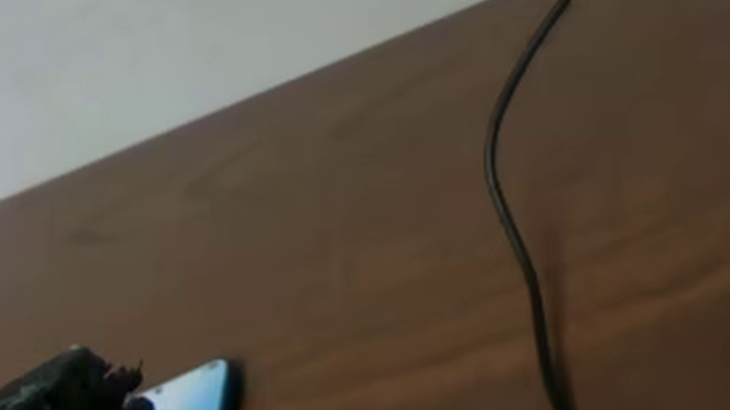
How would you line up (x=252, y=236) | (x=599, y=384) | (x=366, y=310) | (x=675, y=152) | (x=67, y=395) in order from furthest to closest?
1. (x=252, y=236)
2. (x=366, y=310)
3. (x=675, y=152)
4. (x=599, y=384)
5. (x=67, y=395)

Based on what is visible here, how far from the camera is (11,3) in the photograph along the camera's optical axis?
2.054ft

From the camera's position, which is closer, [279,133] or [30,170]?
[279,133]

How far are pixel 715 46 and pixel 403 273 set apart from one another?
19.8 cm

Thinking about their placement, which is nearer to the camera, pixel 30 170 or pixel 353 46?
pixel 353 46

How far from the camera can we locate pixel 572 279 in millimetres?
348

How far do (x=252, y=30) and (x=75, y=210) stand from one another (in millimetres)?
172

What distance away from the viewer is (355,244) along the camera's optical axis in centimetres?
44.2

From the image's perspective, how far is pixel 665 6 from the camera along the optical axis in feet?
1.55

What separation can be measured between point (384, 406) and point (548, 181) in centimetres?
13.0

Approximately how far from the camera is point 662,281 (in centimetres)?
32.2

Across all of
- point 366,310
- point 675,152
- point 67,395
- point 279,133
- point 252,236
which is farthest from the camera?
point 279,133

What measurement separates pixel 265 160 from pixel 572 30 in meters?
0.21

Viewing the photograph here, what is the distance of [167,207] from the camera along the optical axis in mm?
574

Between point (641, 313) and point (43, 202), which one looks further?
point (43, 202)

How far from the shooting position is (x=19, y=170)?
2.323 feet

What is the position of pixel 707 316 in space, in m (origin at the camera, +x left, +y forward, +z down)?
(-0.123, 0.299, 0.041)

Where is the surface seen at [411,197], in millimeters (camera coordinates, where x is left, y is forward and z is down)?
(-25, 451, -5)

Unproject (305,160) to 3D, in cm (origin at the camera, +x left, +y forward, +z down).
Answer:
(3.4, 53.7, -2.8)

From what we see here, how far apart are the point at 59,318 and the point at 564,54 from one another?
1.059 ft

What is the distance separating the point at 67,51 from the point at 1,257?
0.15 m

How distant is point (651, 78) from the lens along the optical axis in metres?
0.42

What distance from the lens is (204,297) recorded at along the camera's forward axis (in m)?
0.47
